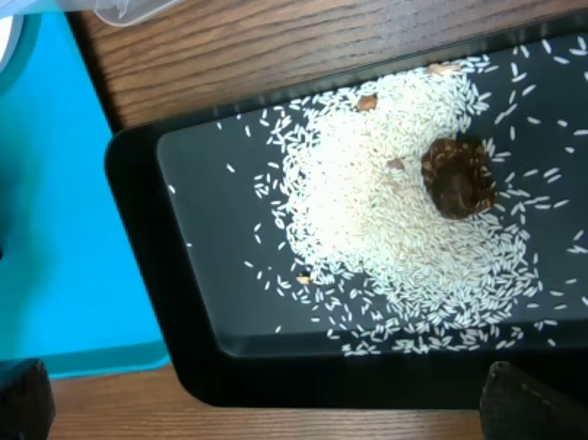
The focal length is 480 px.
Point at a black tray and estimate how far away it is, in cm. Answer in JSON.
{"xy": [180, 347], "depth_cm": 31.2}
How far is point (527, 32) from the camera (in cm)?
21.9
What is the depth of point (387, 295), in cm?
28.6
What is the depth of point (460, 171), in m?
0.226
